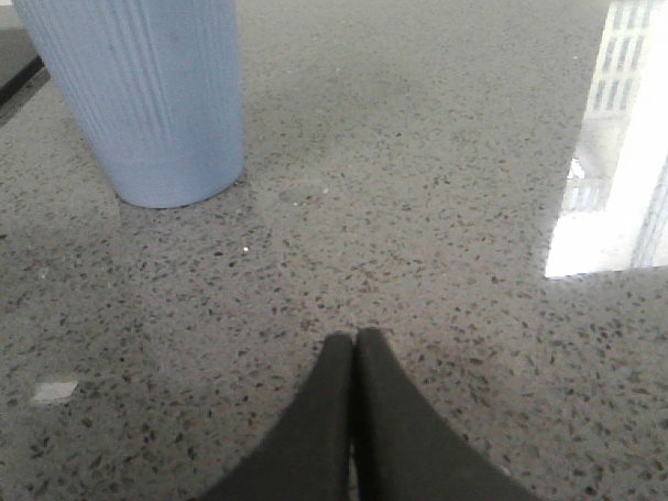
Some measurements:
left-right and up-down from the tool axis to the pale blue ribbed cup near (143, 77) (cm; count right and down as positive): -7.2, -5.3
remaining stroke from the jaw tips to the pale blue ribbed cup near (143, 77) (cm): 9.3
